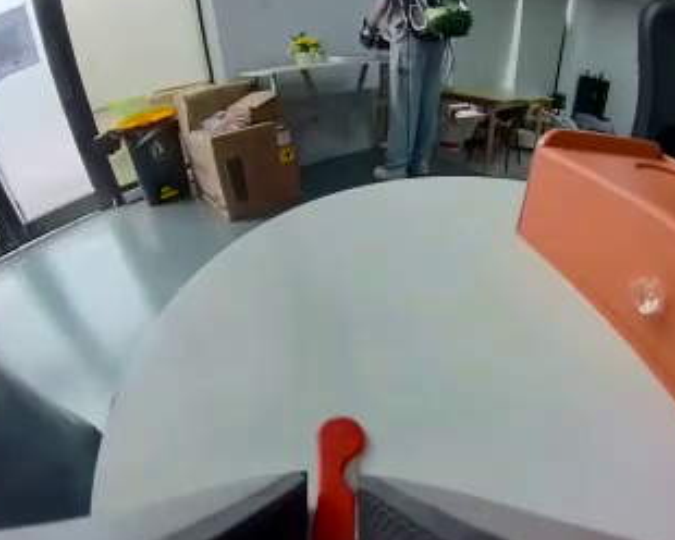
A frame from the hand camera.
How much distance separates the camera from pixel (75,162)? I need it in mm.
approx. 1904 mm
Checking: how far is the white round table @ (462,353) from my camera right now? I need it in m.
approx. 0.148 m
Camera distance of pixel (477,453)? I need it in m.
approx. 0.107 m
